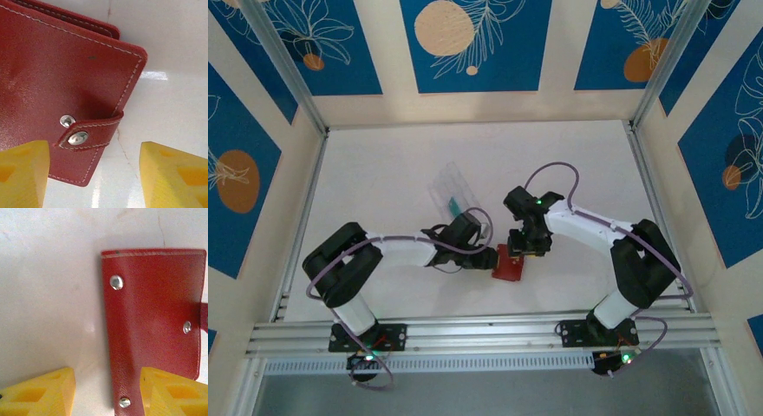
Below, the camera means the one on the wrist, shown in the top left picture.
(1) how far ahead along the gripper direction is the strap at pixel [91, 131]
Use mm.
Solution: 17 mm
